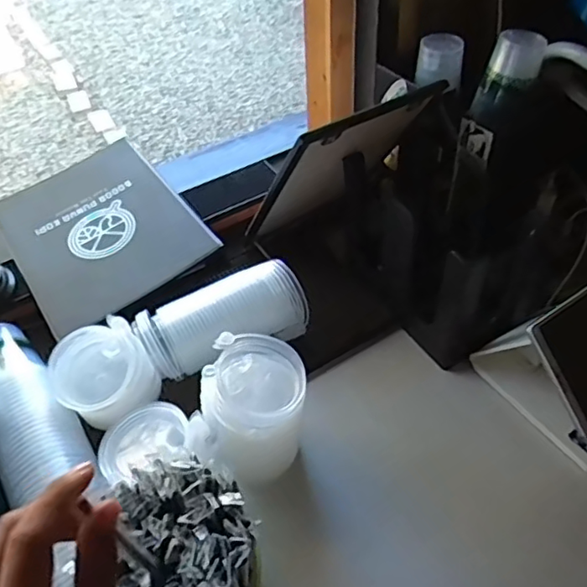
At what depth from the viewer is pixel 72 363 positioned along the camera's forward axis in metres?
0.642

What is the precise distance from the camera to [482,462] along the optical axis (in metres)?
0.646

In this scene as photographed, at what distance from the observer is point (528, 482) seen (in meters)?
0.625

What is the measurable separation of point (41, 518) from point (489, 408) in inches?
21.31

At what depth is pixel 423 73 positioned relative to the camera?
76.1 centimetres

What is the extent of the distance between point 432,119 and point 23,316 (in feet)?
1.939

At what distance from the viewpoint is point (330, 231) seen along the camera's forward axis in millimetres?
844

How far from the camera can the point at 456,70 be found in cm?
75.6

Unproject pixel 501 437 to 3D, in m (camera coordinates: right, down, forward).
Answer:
(0.242, 0.167, 0.661)

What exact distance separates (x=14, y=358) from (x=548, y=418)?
0.635m

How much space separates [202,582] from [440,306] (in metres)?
0.403

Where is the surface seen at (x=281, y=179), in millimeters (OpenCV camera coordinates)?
(-14, -137, 688)

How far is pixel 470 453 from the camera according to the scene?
2.139 feet

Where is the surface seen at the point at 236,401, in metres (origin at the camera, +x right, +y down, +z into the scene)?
(-0.057, 0.109, 0.584)

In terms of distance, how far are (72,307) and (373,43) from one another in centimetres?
53.5

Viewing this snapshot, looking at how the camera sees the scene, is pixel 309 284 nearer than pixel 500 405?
No

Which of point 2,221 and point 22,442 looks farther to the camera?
point 2,221

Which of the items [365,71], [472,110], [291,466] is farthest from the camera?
[365,71]

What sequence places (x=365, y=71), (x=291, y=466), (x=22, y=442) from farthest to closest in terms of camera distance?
(x=365, y=71)
(x=291, y=466)
(x=22, y=442)

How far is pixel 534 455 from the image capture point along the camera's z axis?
64.2cm

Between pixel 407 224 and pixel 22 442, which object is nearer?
pixel 22 442

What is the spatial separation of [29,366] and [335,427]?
0.364m

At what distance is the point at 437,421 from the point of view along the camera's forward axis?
0.675m
